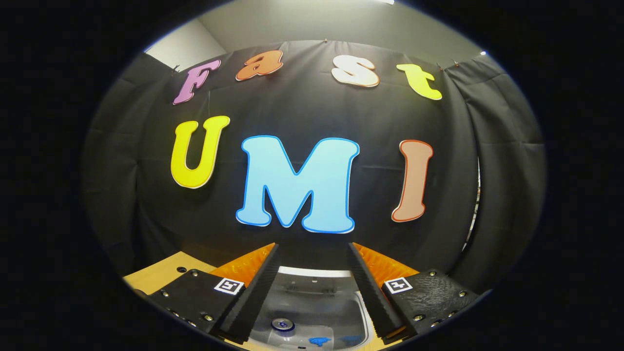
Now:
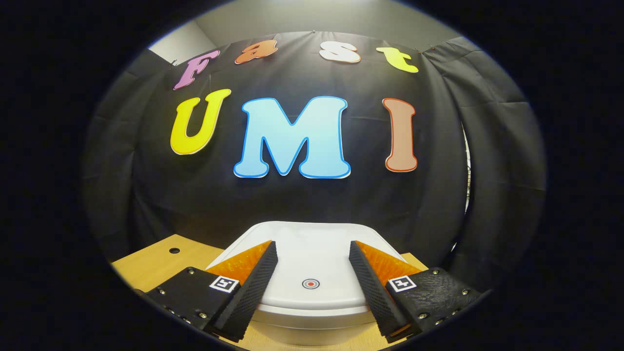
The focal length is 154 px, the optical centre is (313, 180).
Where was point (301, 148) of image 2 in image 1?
[305, 202]
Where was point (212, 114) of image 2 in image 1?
[211, 147]
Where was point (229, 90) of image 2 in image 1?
[228, 119]
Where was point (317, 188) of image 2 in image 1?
[319, 239]
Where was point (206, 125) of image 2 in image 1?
[205, 158]
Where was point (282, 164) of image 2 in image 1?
[285, 216]
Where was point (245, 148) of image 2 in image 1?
[246, 195]
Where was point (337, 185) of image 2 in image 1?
[339, 238]
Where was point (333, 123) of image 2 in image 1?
[341, 175]
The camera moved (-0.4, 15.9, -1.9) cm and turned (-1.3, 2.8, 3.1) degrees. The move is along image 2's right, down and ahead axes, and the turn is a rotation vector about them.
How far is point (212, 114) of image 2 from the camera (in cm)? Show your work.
Same point in image 1: (211, 147)
Lens distortion: too large to triangulate
Depth by eye ≈ 42.8 cm
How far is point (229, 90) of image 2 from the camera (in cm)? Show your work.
Same point in image 1: (228, 119)
Lens distortion: too large to triangulate
Depth by eye ≈ 43.3 cm
